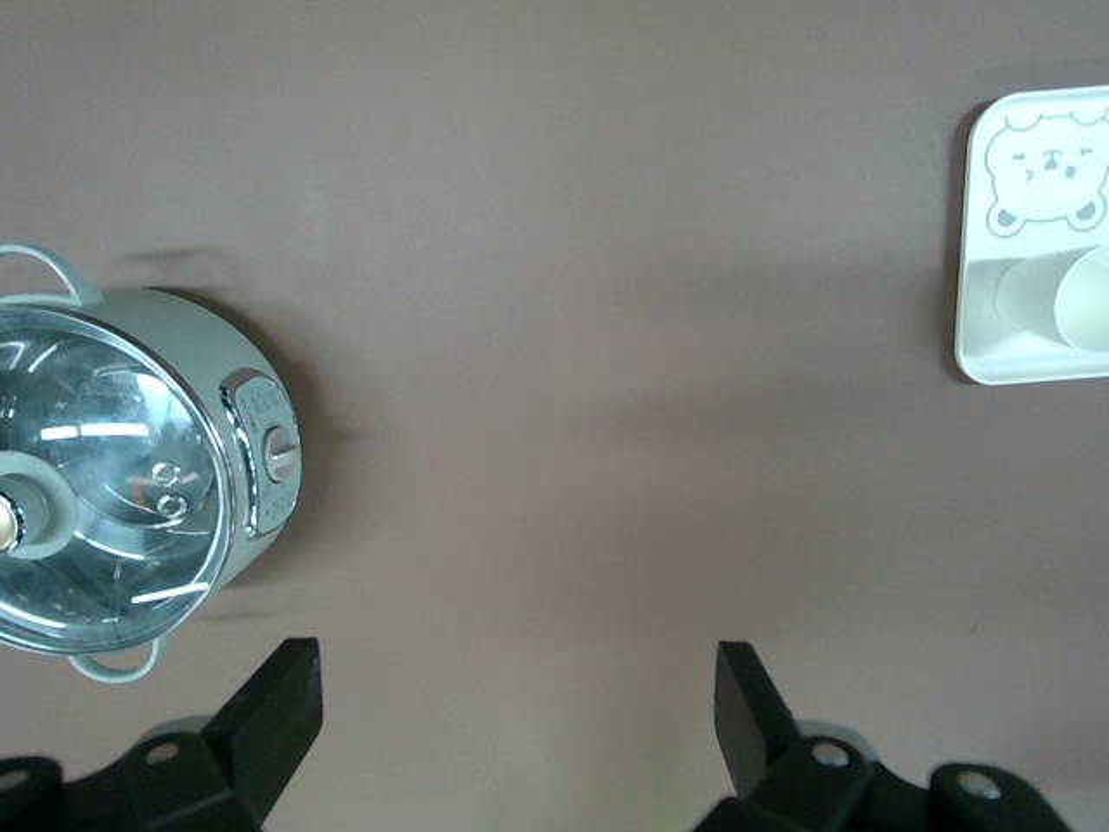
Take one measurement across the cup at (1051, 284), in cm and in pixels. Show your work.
Physical size ≈ 6.5 cm
Opposite edges: (1051, 253), (1051, 340)
Size in the image = 340 − 253 = 87 px
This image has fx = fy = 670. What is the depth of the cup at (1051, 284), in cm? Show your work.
Distance from the camera = focal length × physical size / size in the image = 670 × 6.5 / 87 = 50.1 cm
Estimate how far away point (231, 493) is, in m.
0.449
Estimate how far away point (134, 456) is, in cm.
50.8
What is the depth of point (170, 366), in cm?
42.9
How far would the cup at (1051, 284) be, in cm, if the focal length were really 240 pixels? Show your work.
Distance from the camera = focal length × physical size / size in the image = 240 × 6.5 / 87 = 17.9 cm
